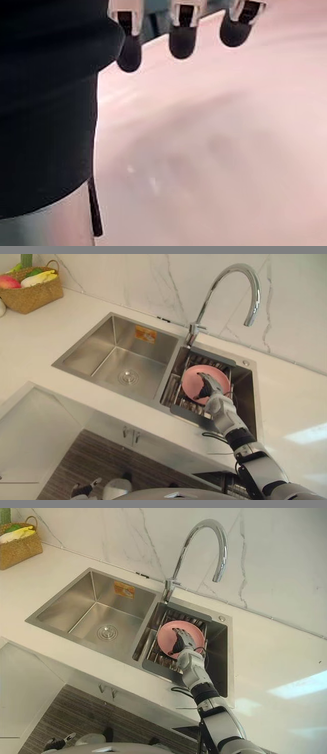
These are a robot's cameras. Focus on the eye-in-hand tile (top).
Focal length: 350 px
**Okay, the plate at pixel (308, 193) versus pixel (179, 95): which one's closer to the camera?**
That's the plate at pixel (308, 193).

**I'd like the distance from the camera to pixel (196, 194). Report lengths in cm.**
It's roughly 15.2 cm from the lens.

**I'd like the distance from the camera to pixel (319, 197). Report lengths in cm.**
I'd estimate 12.4 cm.

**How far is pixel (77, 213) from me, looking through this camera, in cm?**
It's roughly 6.3 cm from the lens.

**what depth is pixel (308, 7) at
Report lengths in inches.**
About 7.6 in from the camera.

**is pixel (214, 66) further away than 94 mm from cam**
Yes

